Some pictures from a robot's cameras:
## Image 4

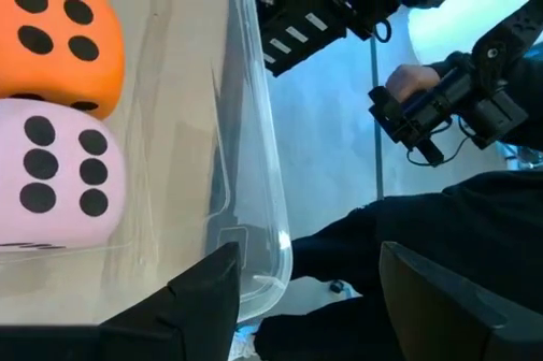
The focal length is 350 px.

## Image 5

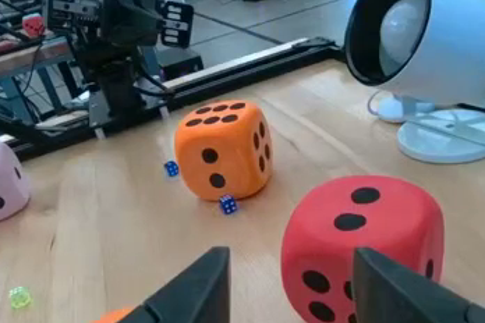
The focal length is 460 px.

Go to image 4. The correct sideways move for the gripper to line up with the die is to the left.
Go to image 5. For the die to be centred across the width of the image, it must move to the left.
